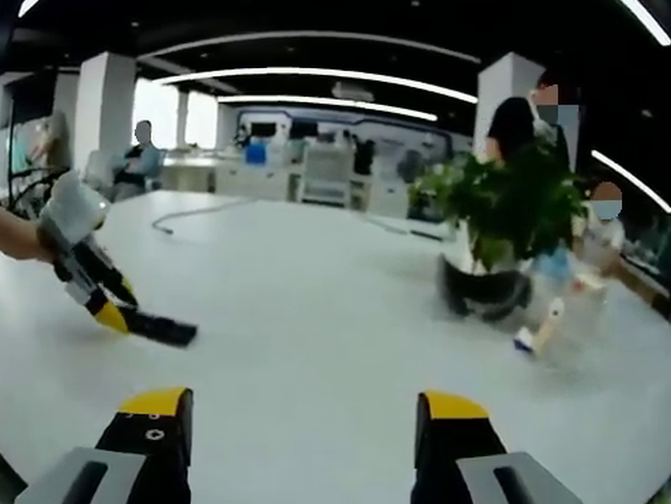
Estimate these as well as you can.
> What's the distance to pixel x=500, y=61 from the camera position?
2.387 meters
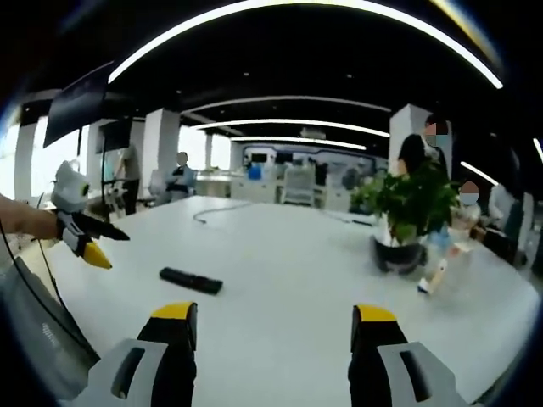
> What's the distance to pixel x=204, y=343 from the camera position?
0.202 meters
